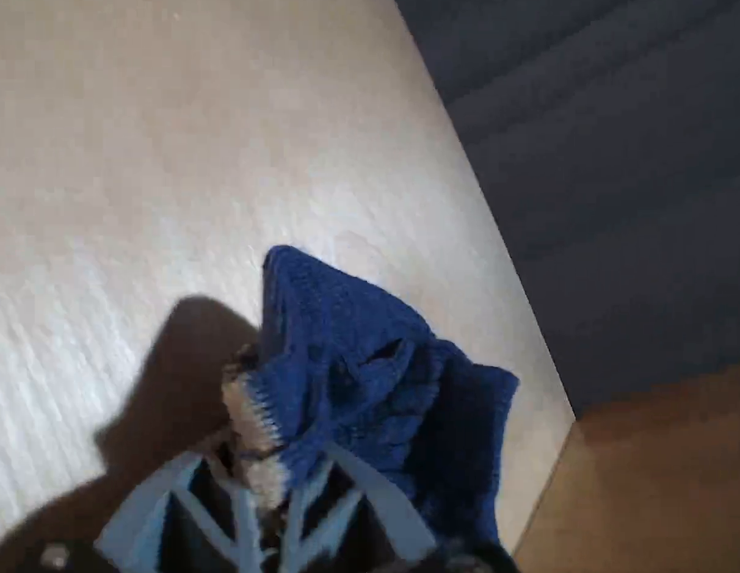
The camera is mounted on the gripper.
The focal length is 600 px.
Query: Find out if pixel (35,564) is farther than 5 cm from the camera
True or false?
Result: True.
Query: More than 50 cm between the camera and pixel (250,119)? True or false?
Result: False.
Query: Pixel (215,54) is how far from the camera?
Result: 20.7 cm.
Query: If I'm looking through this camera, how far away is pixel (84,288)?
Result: 12.5 cm.
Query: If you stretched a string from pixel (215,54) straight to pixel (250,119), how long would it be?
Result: 2.8 cm.
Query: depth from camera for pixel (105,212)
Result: 13.8 cm.
